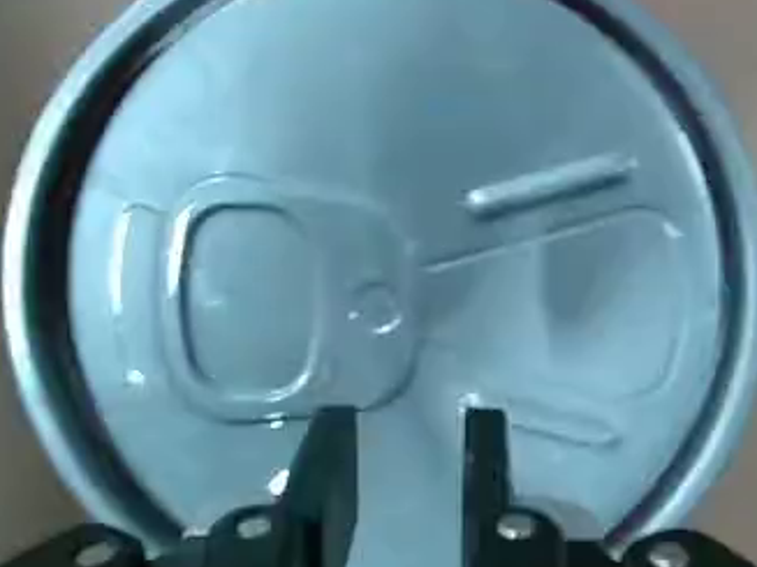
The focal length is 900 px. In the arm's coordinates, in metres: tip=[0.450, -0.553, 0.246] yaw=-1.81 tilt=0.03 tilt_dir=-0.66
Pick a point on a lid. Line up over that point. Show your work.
Lid: pixel (387, 165)
Spot straight below the gripper: (423, 374)
Offset right in the picture ≈ -0.008 m
Offset up in the picture ≈ 0.046 m
Picture right, in the arm's axes = (cos(yaw), sin(yaw)) = (cos(-1.81), sin(-1.81)) = (-0.237, -0.972)
Picture up, in the arm's axes = (-sin(yaw), cos(yaw)) = (0.972, -0.237)
Move = offset right * picture right + offset up * picture up = -0.008 * (-0.237, -0.972) + 0.046 * (0.972, -0.237) = (0.047, -0.003) m
Goal = tip + move = (0.450, -0.553) + (0.047, -0.003) = (0.497, -0.556) m
Length of the move = sqrt(0.047^2 + (-0.003)^2) = 0.047 m
Lined up before moving (within 0.02 m)? 0.047 >= 0.02, so no
